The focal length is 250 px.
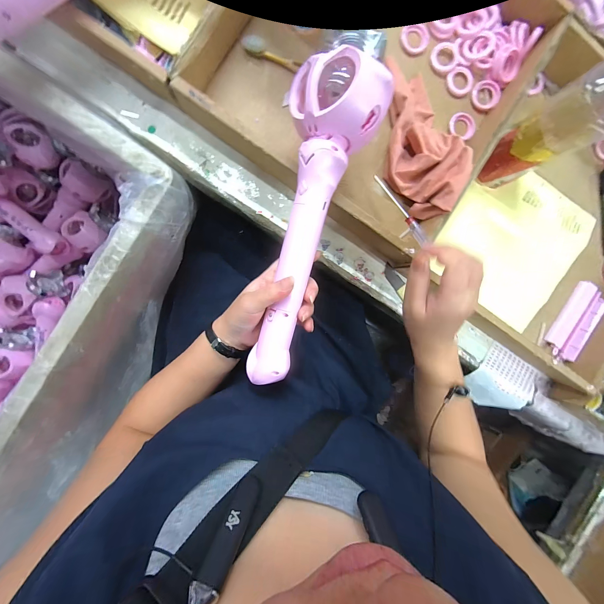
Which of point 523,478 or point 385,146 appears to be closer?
point 385,146

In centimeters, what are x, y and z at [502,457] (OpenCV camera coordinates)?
(56.3, 43.7, 71.4)

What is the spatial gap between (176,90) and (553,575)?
54.5 centimetres

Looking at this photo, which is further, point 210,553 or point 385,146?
point 385,146

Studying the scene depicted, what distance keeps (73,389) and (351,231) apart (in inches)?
18.47

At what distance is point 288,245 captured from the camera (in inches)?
10.70

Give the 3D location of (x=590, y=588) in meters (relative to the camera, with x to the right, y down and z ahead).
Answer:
(0.481, 0.477, 0.424)

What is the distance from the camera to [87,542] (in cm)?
14.4

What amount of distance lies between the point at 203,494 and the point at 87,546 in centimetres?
6.8

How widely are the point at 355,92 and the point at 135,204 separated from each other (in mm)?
266

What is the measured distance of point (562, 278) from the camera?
0.391 metres

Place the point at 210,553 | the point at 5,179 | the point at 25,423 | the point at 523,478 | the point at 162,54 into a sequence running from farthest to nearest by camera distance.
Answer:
the point at 523,478, the point at 5,179, the point at 25,423, the point at 162,54, the point at 210,553

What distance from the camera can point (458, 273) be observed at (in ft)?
0.763

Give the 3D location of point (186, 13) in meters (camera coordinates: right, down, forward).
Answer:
(-0.129, -0.320, 0.283)

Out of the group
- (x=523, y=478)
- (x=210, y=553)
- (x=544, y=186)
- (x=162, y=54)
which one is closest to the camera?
(x=210, y=553)

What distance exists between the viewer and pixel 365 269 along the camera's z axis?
1.211ft

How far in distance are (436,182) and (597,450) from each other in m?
0.542

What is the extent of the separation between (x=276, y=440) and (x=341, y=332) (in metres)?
0.273

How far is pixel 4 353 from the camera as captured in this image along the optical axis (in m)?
0.504

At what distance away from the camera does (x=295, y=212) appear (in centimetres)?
26.9

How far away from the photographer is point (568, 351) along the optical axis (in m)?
0.402

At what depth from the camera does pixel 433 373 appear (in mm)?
301

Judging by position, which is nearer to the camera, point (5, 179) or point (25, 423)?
point (25, 423)
